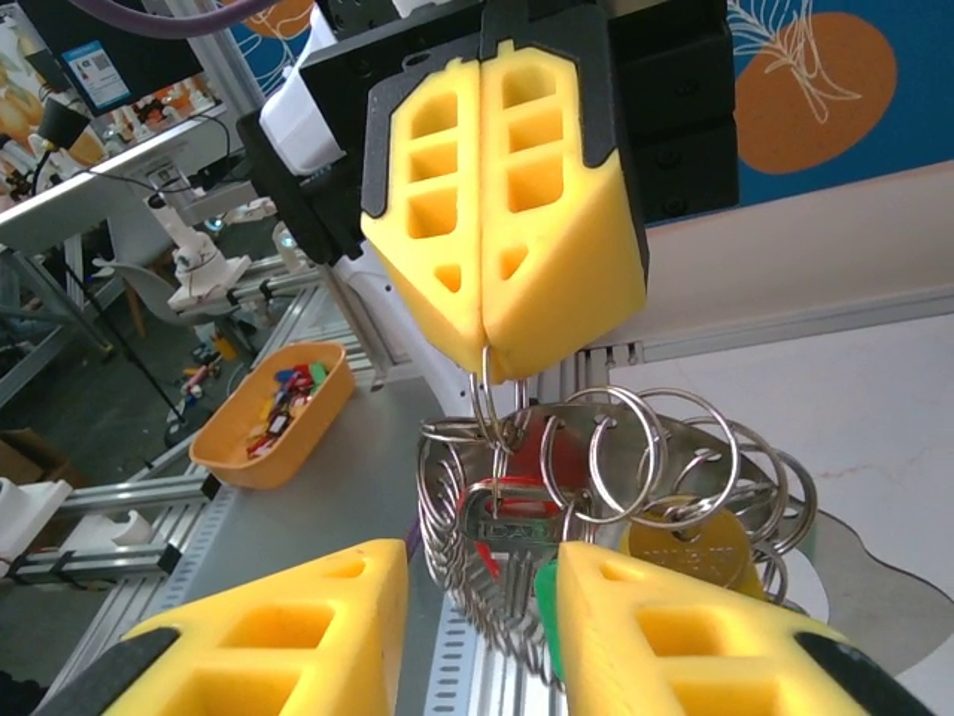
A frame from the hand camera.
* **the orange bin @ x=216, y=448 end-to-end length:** 25.2 cm.
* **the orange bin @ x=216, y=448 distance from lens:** 82.2 cm.
